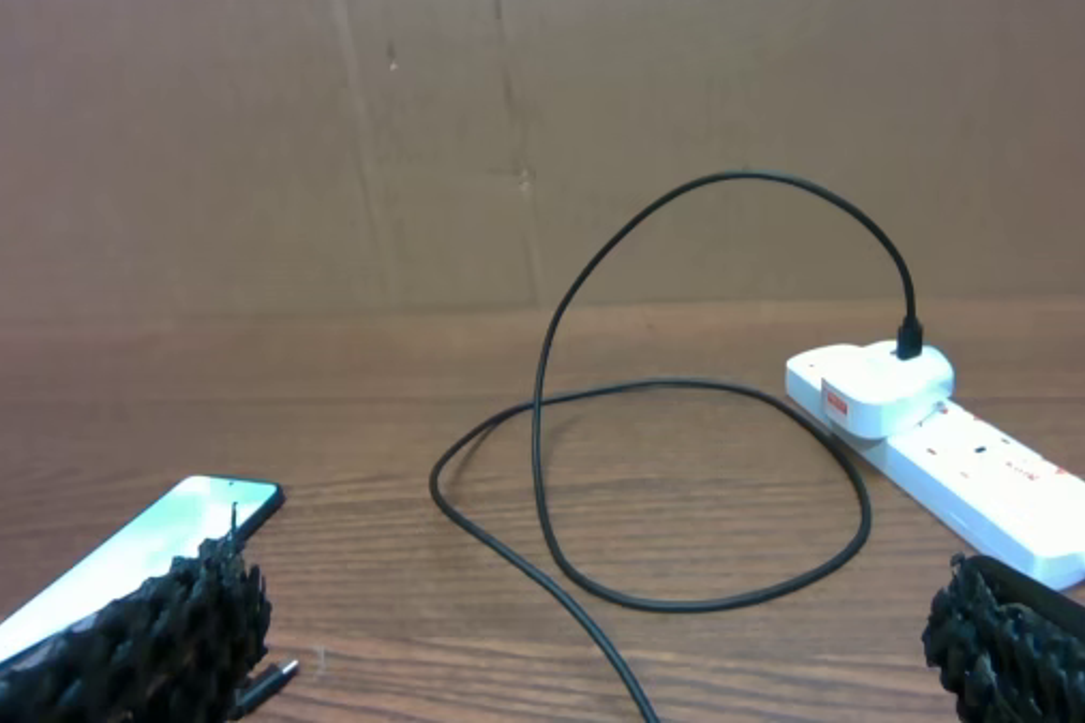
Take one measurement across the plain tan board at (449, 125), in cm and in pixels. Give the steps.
True size ≈ 13.2 cm
Edges: (368, 138), (510, 116)
Size in the image = √((510 - 368)² + (138 - 116)²) = 144 px
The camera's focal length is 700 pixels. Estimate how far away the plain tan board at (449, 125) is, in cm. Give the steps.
Depth = focal length · true size / size in the image = 700 · 13.2 / 144 = 64.2 cm
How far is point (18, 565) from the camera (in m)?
0.390
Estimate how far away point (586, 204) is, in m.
0.616
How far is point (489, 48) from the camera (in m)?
0.572
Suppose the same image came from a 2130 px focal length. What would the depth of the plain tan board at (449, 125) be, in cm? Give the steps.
Depth = focal length · true size / size in the image = 2130 · 13.2 / 144 = 195.2 cm
